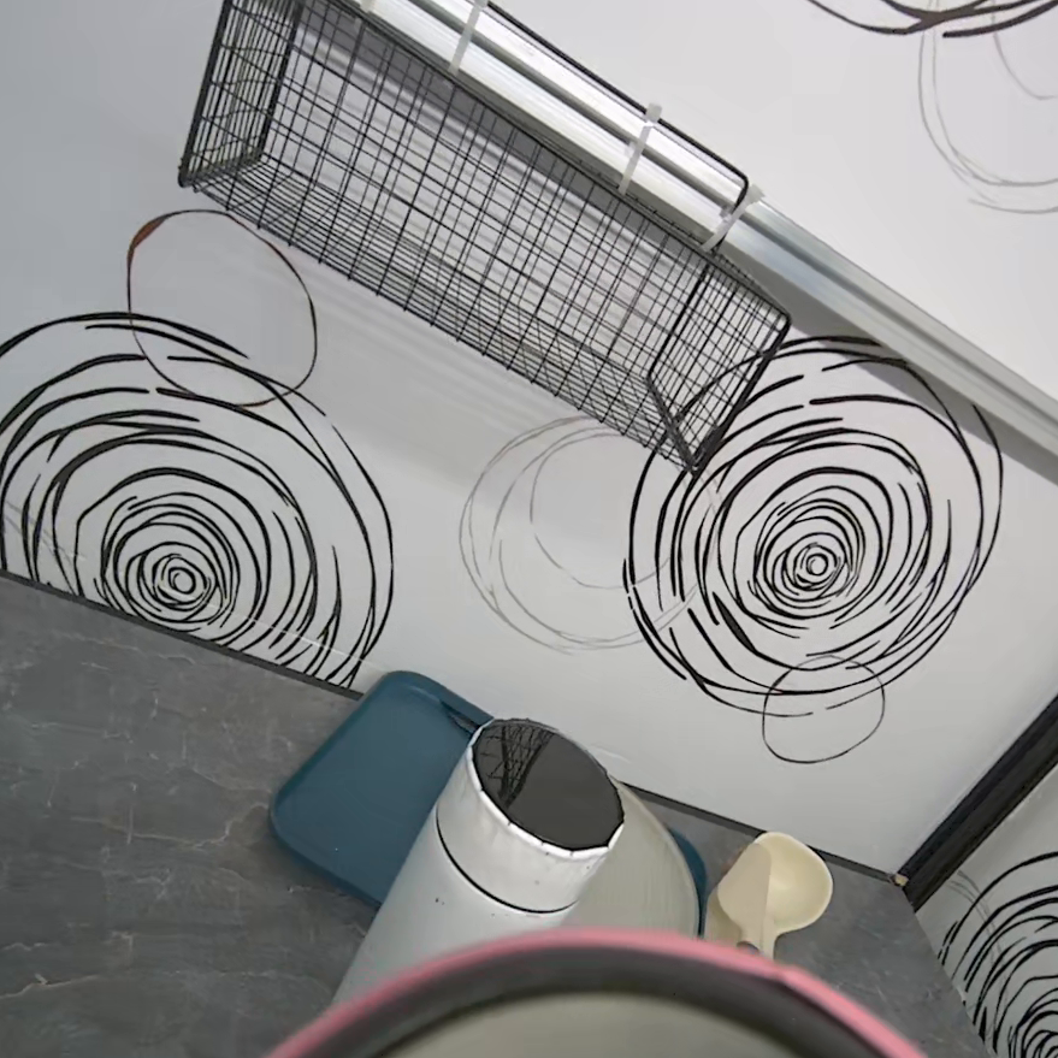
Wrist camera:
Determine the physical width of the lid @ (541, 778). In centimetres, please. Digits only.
6.0
